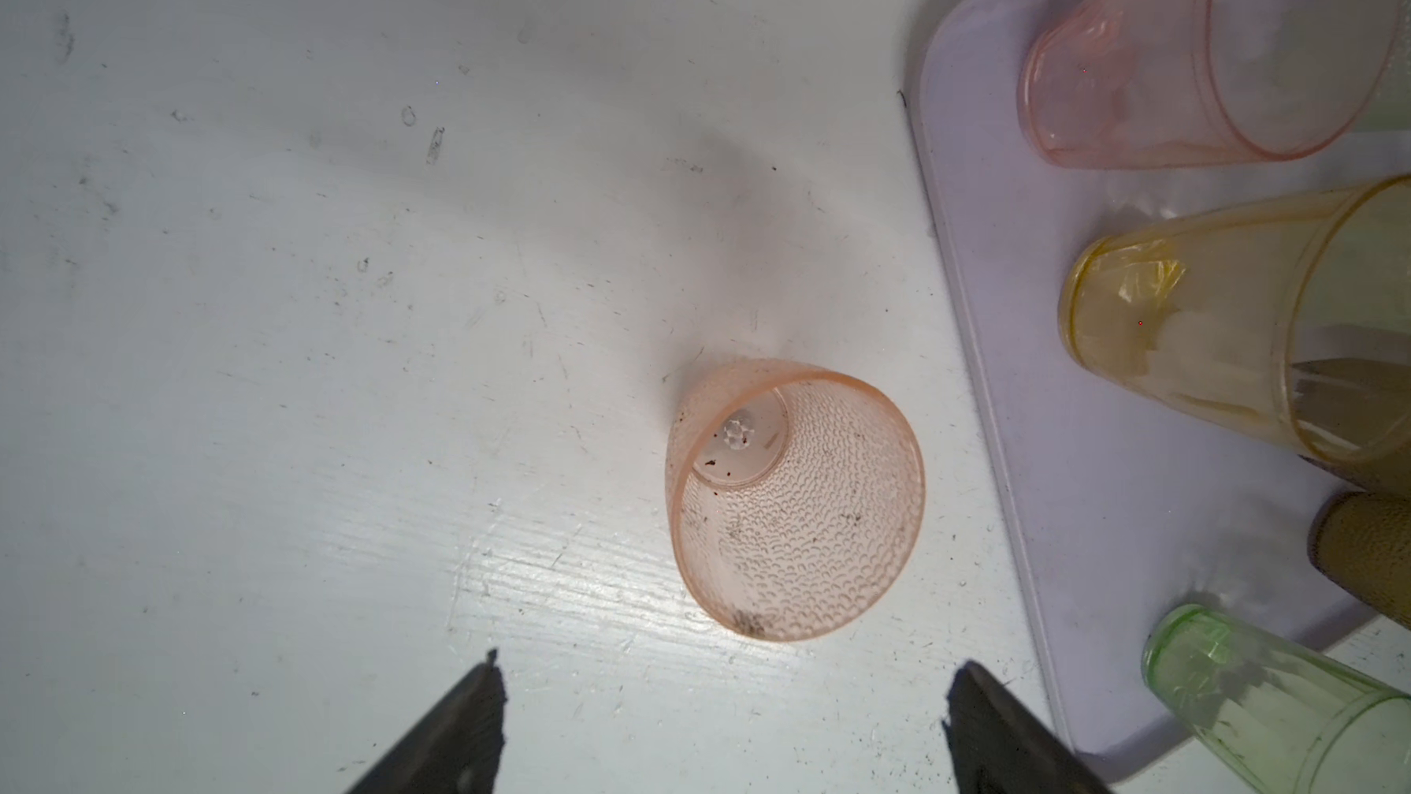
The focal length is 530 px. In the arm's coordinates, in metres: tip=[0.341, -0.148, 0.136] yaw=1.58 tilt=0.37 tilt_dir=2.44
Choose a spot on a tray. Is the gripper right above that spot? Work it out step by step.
Tray: pixel (1154, 510)
Spot straight below the gripper: (674, 560)
Offset right in the picture ~ 0.263 m
Offset up in the picture ~ -0.044 m, after correcting for the viewing angle (in raw pixels, the point is above the landing spot)
Picture right, in the arm's axes = (cos(yaw), sin(yaw)) = (cos(1.58), sin(1.58)) = (-0.009, 1.000)
Picture up, in the arm's axes = (-sin(yaw), cos(yaw)) = (-1.000, -0.009)
Move = offset right * picture right + offset up * picture up = 0.263 * (-0.009, 1.000) + (-0.044) * (-1.000, -0.009) = (0.042, 0.263) m
Goal = tip + move = (0.341, -0.148) + (0.042, 0.263) = (0.383, 0.115) m
Distance to move = sqrt(0.042**2 + 0.263**2) = 0.266 m
Lined up (within 0.02 m)? 0.266 >= 0.02, so no
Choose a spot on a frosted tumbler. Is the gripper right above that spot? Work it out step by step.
Frosted tumbler: pixel (1322, 737)
Spot straight below the gripper: (674, 560)
Offset right in the picture ~ 0.267 m
Offset up in the picture ~ -0.108 m
Picture right, in the arm's axes = (cos(yaw), sin(yaw)) = (cos(1.58), sin(1.58)) = (-0.009, 1.000)
Picture up, in the arm's axes = (-sin(yaw), cos(yaw)) = (-1.000, -0.009)
Move = offset right * picture right + offset up * picture up = 0.267 * (-0.009, 1.000) + (-0.108) * (-1.000, -0.009) = (0.106, 0.268) m
Goal = tip + move = (0.341, -0.148) + (0.106, 0.268) = (0.447, 0.120) m
Distance to move = sqrt(0.106**2 + 0.268**2) = 0.288 m
Lined up (within 0.02 m)? 0.288 >= 0.02, so no
